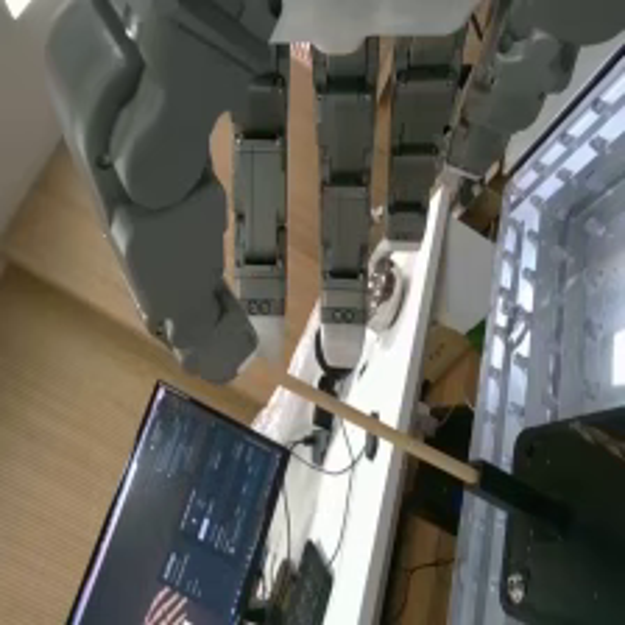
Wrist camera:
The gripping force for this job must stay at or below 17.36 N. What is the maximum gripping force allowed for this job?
17.36 N
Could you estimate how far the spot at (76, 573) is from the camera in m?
2.12m.
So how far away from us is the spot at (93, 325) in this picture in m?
Depth: 2.49m.
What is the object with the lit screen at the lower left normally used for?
It is used to display text and images from a computer.
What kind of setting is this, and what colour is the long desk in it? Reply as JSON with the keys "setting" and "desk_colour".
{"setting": "indoor workspace", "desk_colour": "white"}
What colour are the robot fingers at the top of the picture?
Dark grey
